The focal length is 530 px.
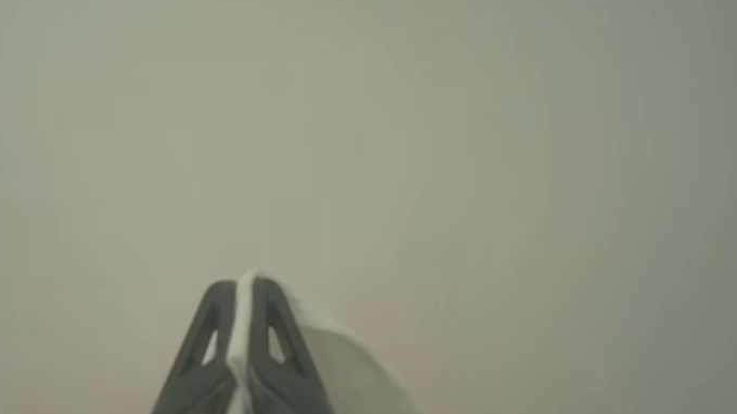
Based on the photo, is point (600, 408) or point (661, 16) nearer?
point (661, 16)

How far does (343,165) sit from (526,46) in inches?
3.42

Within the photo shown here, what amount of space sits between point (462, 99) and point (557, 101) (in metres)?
0.037

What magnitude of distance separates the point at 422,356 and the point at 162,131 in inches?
6.77

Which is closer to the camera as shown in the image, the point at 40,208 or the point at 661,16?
the point at 661,16

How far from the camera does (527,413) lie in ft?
0.877

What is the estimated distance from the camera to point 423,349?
0.266m

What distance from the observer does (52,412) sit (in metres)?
0.296

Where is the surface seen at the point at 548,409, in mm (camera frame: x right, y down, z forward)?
(88, 99, 266)

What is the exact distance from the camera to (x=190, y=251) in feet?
0.871

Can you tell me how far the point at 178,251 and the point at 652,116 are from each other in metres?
0.219

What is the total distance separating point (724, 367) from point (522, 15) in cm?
17.8

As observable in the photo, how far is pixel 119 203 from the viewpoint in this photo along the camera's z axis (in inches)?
10.38

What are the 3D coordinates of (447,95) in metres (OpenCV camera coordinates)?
(0.033, -0.046, 0.244)

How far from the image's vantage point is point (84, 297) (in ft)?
0.904

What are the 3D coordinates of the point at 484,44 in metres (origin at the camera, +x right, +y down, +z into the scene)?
(0.046, -0.065, 0.239)

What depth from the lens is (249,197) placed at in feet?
0.847

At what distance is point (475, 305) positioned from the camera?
0.259 metres

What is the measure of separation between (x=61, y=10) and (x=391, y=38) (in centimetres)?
16.3

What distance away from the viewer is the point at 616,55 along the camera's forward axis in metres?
0.238

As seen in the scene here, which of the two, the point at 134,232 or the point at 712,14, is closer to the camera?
the point at 712,14
